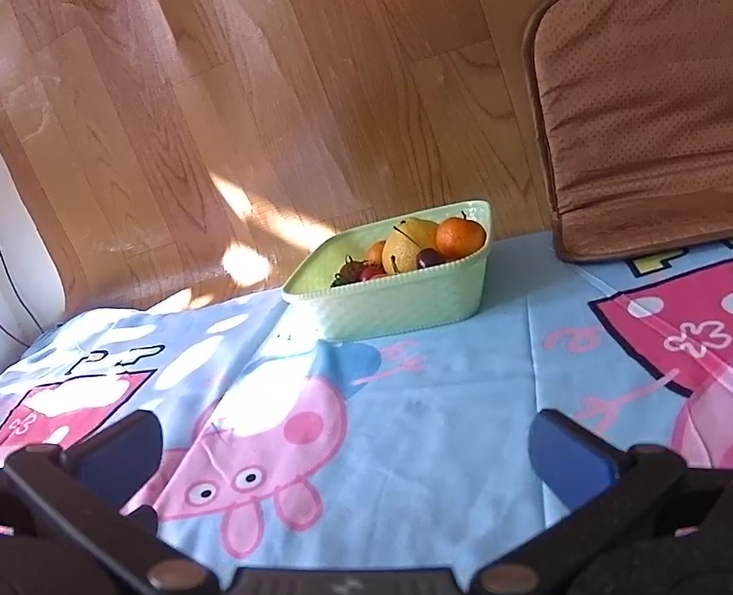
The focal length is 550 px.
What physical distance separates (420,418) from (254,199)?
0.41 metres

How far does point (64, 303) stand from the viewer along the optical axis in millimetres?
800

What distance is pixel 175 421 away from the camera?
42.0 cm

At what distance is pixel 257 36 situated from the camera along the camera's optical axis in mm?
545

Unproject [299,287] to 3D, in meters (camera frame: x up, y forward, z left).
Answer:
(0.009, 0.494, 0.059)

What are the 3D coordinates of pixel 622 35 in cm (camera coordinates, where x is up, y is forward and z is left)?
(25.4, 46.7, -25.4)

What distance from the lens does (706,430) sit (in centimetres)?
24.2

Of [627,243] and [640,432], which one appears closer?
[640,432]

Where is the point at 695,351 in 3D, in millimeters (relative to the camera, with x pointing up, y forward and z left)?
(-34, 296, -198)

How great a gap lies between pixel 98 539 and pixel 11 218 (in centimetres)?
87.6

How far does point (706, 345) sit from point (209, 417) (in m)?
0.35

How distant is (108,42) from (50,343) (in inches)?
16.48

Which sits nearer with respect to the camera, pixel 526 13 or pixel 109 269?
pixel 526 13

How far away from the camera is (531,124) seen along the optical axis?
1.816 ft

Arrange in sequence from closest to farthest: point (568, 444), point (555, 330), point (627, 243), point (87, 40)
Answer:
point (568, 444)
point (555, 330)
point (627, 243)
point (87, 40)

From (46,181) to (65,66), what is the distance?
0.18 meters

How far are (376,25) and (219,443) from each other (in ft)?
1.36

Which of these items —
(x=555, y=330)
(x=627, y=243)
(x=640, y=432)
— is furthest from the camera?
(x=627, y=243)

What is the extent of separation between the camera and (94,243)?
737mm

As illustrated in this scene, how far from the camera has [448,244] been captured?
45.8 cm

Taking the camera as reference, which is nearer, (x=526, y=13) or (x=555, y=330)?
(x=555, y=330)

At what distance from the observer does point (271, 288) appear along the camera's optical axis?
0.66 meters

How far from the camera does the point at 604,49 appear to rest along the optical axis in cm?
47.8
